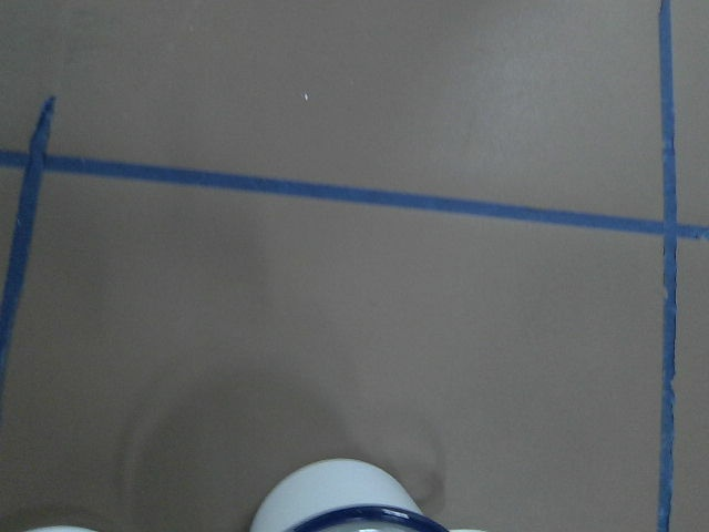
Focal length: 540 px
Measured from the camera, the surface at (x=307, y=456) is 11.9 inches away.
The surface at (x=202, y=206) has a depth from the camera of 12.1 inches.
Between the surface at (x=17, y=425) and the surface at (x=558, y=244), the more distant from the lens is the surface at (x=558, y=244).
